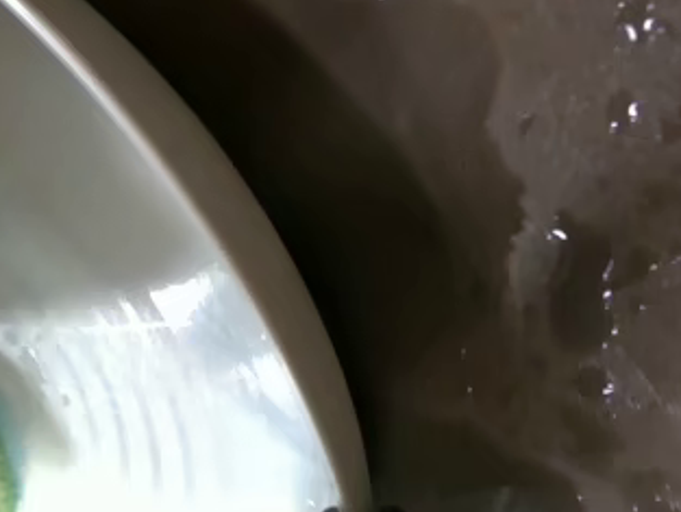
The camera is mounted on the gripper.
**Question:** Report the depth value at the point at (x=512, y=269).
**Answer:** 8.2 centimetres

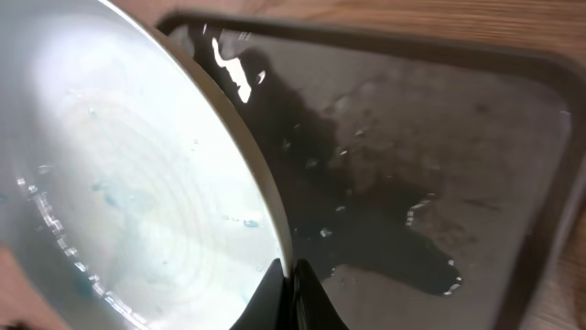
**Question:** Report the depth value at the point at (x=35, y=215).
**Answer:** 13.7 centimetres

